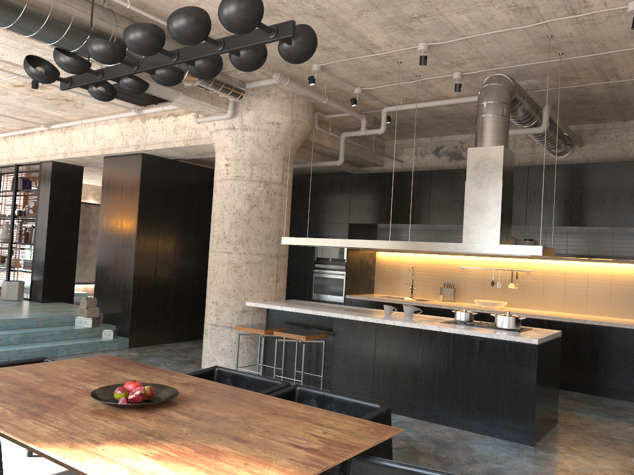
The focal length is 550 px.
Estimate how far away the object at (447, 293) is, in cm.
917.8
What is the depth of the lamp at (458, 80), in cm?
633.4
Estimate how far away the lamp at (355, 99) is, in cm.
712.7
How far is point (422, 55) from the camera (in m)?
5.500
